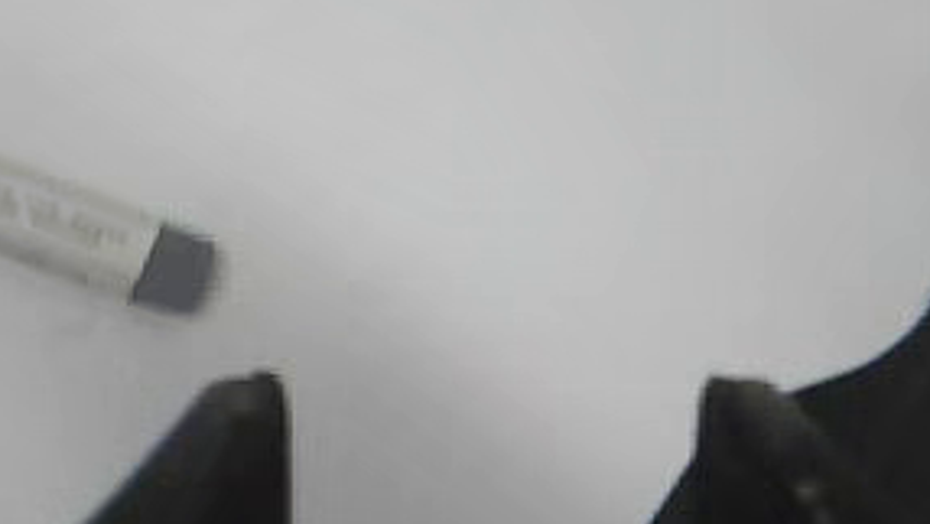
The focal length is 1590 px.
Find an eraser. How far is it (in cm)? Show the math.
Position in the image: (47, 226)
Endpoints: (30, 265), (62, 179)
Apparent size = sqrt((62 - 30)^2 + (265 - 179)^2) = 92 px
Physical size: about 1.7 cm
Distance from the camera = focal length * physical size / apparent size = 1590 * 1.7 / 92 = 29.4 cm
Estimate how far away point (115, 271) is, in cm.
29.6
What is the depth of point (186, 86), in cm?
31.7
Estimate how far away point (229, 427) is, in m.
0.106
